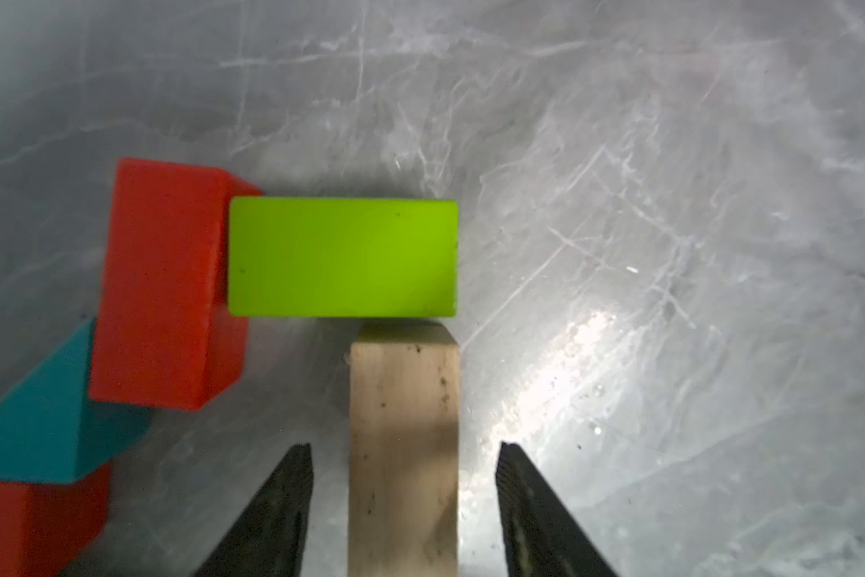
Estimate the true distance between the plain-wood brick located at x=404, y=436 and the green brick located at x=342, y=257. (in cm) around 4.3 cm
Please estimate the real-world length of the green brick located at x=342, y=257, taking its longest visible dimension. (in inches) around 2.3 in
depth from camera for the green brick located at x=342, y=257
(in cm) around 9.8 cm
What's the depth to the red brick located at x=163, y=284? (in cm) around 9.7 cm
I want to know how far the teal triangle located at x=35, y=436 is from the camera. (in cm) around 9.6 cm
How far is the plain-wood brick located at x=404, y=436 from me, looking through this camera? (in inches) around 3.5 in
